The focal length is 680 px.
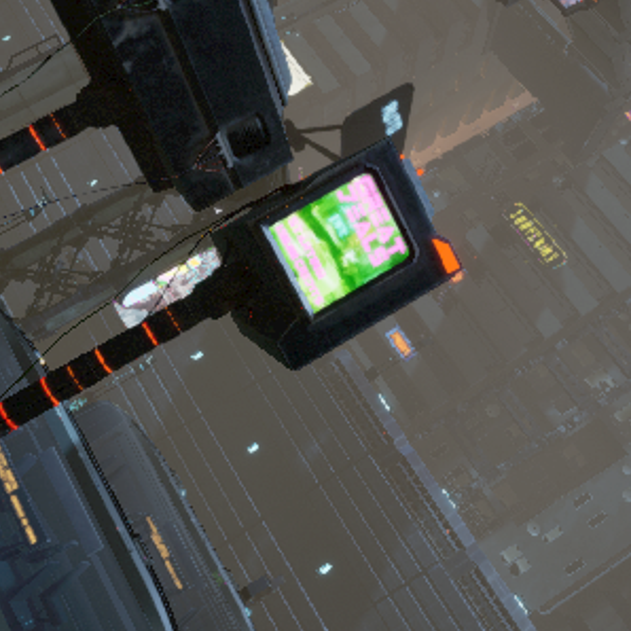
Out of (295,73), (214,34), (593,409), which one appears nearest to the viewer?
(214,34)

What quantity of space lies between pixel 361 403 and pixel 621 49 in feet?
79.5

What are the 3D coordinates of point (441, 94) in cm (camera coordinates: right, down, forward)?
(1172, -2050, 6493)

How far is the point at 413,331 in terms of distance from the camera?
149ft

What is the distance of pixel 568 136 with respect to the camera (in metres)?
49.6

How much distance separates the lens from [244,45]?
6672 mm

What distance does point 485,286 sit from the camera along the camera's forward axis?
46.5 meters

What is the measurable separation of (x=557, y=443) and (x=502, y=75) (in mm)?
38071

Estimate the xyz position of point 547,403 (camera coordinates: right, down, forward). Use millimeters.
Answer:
(15752, 6088, 46214)

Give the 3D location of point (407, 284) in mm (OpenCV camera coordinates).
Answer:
(688, -218, 5128)

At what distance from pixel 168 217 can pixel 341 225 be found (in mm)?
33958

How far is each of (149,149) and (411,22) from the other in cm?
5473

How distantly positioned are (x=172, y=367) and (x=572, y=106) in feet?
110

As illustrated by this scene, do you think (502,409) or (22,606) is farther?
(502,409)

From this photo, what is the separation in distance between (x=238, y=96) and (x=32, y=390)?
348 cm

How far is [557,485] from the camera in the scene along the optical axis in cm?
4858

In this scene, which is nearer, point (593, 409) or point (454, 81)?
point (593, 409)

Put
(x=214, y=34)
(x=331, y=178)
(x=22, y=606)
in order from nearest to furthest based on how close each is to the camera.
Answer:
(x=331, y=178)
(x=214, y=34)
(x=22, y=606)

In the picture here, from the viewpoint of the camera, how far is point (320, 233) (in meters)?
4.93

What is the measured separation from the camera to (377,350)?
45008 mm

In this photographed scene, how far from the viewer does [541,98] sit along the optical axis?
167ft

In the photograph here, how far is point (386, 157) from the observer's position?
501 centimetres

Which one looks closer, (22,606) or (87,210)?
(22,606)
